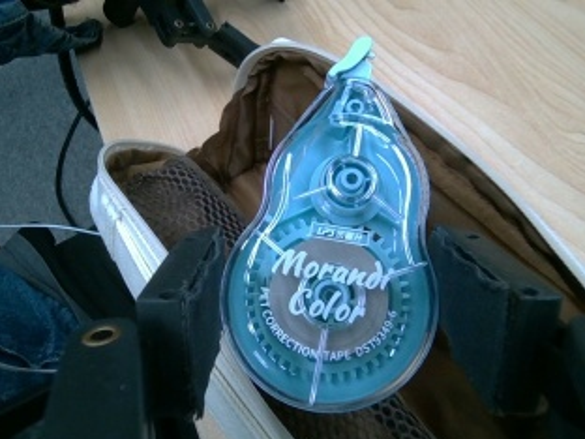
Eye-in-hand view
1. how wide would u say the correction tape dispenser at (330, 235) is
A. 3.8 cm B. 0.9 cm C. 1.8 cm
A. 3.8 cm
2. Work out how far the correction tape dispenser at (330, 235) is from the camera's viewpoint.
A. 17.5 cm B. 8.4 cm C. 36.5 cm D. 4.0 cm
B. 8.4 cm
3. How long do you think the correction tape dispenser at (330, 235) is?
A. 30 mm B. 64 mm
B. 64 mm
